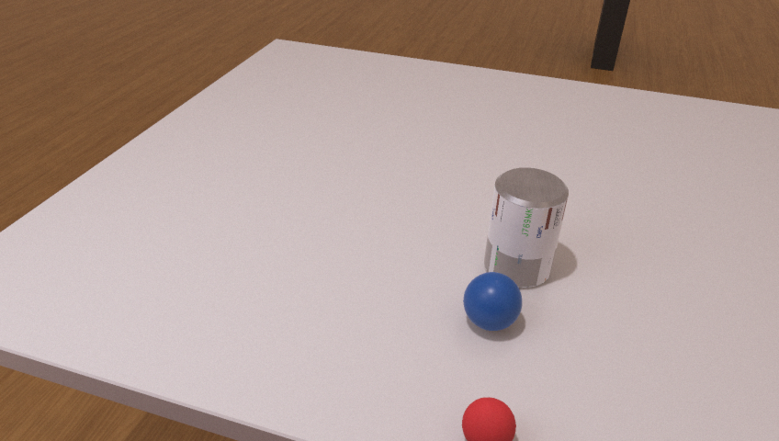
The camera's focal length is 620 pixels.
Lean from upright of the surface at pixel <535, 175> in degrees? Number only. 90
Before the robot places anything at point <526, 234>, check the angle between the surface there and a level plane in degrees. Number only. 90
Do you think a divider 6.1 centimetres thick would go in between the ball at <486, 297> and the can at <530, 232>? No
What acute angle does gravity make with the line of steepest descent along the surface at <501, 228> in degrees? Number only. 0
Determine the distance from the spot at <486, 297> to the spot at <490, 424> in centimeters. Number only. 13.4
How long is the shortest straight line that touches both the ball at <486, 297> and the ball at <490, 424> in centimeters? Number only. 8.9
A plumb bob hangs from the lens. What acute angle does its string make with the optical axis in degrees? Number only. 55
